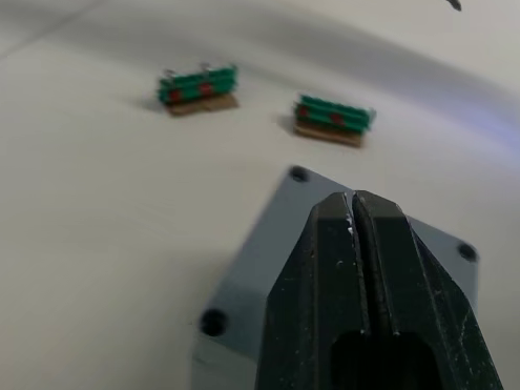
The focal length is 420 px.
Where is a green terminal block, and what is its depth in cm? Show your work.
Position in the image: (323, 120)
Endpoints: (294, 113), (368, 129)
Span in pixels = √((368 − 294)² + (129 − 113)²) = 76 px
Physical span ≈ 4.6 cm
Depth = focal length × physical span ÷ span in pixels = 420 × 4.6 ÷ 76 = 25.4 cm
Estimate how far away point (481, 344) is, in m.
0.060
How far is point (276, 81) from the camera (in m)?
0.296
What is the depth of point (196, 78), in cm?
24.4
